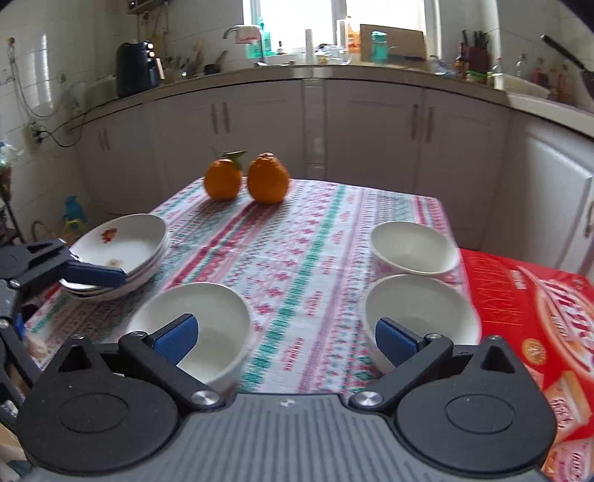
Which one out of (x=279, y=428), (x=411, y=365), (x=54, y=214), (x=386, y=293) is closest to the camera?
(x=279, y=428)

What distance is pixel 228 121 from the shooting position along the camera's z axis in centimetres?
108.8

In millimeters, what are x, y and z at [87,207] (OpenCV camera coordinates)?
(-1418, -335, 1562)

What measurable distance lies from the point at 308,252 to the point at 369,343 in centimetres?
19.6

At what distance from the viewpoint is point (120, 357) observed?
3.10 inches

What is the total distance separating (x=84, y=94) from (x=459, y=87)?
6.746 feet

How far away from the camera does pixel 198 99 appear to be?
3.446ft

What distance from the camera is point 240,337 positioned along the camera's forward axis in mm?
233

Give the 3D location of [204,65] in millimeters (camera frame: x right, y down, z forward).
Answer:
(-513, -1168, 1361)

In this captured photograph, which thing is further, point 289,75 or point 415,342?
point 289,75

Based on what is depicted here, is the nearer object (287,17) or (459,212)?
(459,212)

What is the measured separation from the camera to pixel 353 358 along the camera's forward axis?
239mm

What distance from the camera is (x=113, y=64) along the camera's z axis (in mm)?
1340

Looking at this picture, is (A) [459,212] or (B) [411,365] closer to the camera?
(B) [411,365]

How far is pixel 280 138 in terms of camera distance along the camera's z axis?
3.545ft

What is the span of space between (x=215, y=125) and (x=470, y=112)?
107.1cm

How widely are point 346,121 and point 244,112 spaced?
0.424 m

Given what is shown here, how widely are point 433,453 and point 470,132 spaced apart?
1.158 metres

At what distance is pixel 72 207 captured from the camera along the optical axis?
1317mm

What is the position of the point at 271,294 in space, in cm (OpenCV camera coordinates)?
(-1.9, 4.6, 31.6)

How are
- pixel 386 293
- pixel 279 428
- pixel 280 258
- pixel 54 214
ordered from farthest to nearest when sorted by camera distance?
1. pixel 54 214
2. pixel 280 258
3. pixel 386 293
4. pixel 279 428

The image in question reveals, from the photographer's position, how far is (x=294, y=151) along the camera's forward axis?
109.8 cm

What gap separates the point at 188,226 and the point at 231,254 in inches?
5.13
